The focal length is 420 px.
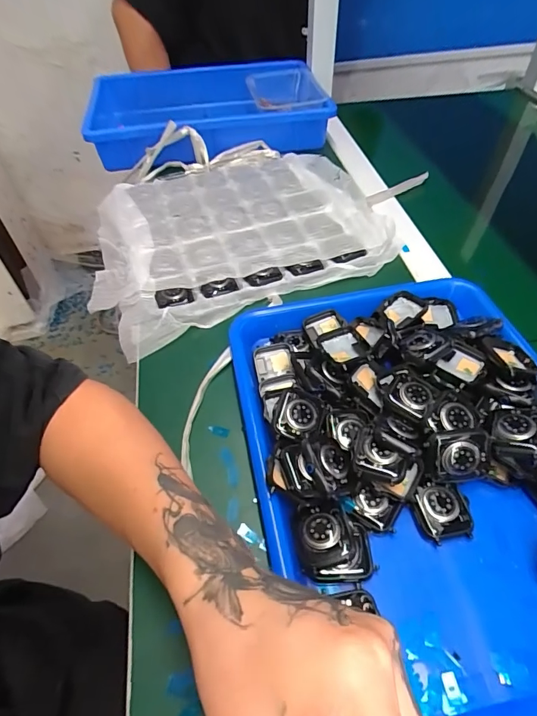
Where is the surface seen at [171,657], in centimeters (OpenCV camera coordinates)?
(-5.9, 18.2, 25.6)

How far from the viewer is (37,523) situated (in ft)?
3.36

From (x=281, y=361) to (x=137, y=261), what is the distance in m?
0.21

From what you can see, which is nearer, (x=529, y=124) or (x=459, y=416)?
(x=459, y=416)

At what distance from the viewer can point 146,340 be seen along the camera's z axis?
40.9 cm

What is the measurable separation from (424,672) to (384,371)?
0.20m

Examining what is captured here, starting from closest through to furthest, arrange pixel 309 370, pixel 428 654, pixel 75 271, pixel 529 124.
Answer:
pixel 428 654 < pixel 309 370 < pixel 529 124 < pixel 75 271

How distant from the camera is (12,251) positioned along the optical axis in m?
1.26

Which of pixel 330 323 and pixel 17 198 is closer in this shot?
pixel 330 323

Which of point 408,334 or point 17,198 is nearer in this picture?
point 408,334

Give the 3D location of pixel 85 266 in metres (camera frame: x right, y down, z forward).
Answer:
(-0.703, -0.351, 1.620)

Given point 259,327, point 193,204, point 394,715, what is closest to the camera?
point 394,715

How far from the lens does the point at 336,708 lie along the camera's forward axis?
0.477ft

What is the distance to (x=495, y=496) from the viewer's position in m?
0.31

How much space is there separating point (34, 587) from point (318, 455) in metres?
0.35

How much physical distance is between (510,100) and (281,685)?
3.395 feet

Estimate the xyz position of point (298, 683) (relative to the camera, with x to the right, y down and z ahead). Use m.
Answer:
(0.011, 0.118, 0.153)

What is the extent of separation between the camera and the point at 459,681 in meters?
0.24

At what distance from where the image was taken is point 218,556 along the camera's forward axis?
0.20 m

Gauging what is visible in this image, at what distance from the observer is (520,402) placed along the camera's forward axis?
0.32 m

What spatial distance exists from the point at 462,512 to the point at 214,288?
30.9 cm

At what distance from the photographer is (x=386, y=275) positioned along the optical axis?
0.48 metres

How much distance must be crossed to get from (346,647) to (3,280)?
1.40m
